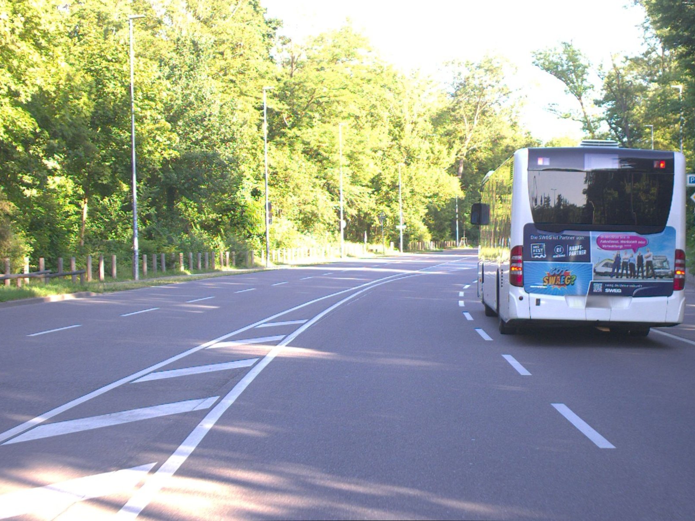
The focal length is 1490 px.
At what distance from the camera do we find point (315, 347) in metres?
21.8

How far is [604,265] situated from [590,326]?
85cm

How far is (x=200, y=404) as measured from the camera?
14350 millimetres

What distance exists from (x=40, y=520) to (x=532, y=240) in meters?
13.2

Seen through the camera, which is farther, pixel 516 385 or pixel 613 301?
pixel 613 301

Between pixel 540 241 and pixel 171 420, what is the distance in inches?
346

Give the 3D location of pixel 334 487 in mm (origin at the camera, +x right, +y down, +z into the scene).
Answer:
(-83, 1443, 9520)

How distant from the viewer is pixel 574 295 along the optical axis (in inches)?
811

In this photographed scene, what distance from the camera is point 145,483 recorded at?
31.7 ft

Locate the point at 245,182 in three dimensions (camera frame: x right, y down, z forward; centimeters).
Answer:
(-536, -409, 7806)

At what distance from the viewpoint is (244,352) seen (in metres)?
20.8

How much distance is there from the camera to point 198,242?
70698mm

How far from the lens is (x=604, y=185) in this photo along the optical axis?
20.5m

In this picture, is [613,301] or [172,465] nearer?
[172,465]

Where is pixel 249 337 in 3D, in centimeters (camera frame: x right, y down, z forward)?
(-158, 123, 2403)

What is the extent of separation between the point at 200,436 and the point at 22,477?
2.26 m

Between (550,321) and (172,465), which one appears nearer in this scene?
(172,465)

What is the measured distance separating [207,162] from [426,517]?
65108mm

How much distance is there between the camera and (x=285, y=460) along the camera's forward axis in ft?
35.1

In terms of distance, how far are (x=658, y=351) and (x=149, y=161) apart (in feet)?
125

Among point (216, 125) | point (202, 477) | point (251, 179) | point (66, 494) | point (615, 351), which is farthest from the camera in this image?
point (251, 179)

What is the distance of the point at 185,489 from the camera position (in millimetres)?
9471

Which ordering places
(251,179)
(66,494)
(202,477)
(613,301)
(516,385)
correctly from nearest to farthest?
(66,494), (202,477), (516,385), (613,301), (251,179)
